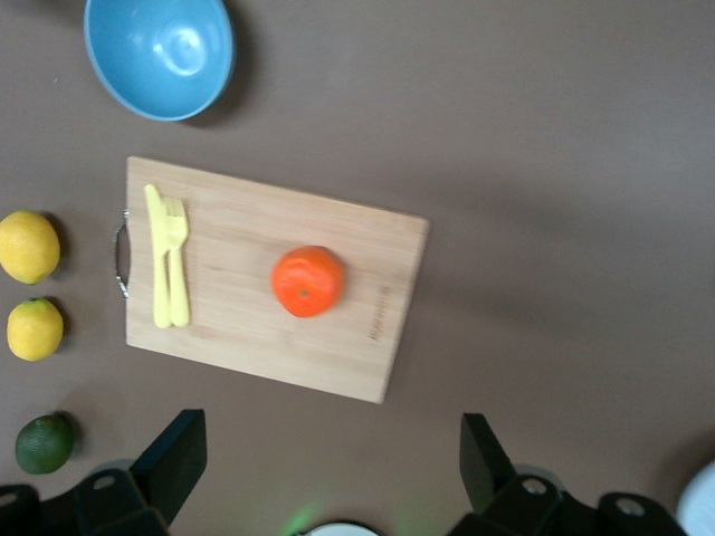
Suppose the orange at (308, 274) were carried across to the other side of the gripper. Would the gripper then be to the left of it, as the camera sees it?
1: no
2: yes
Answer: 2
A puck slides from the wooden cutting board at (244, 222) horizontally toward the right border of the image. Will it go over the image's central vertical line?
1: no
2: yes
Answer: 2
